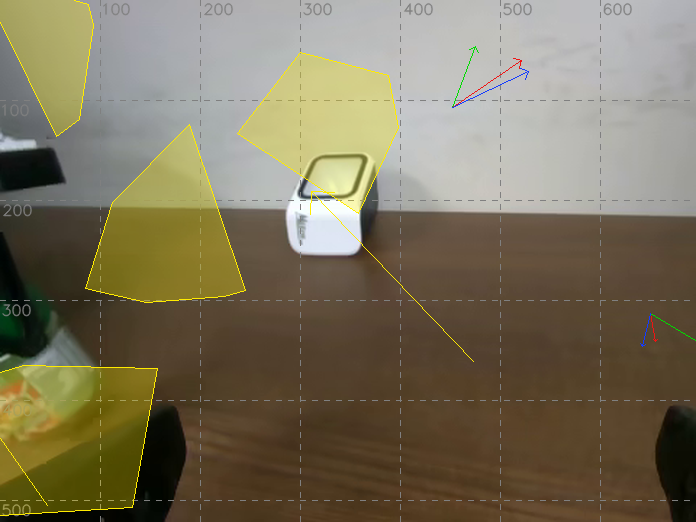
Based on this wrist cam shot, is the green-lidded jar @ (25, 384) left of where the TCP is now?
Yes.
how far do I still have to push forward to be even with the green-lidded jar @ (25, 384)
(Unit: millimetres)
154 mm.
